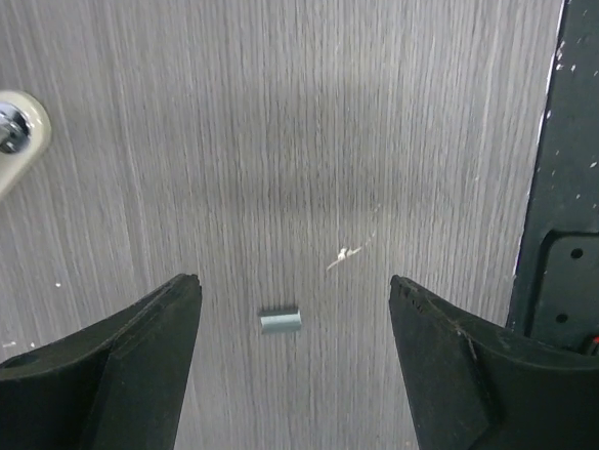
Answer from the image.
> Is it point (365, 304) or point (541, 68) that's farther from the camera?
point (365, 304)
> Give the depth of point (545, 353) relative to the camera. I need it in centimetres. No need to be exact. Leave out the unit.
8
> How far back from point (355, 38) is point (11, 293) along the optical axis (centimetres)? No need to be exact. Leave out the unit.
6
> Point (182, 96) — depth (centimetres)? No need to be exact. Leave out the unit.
22
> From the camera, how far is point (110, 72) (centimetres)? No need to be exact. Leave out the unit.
22
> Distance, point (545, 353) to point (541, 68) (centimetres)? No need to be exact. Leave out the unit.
18
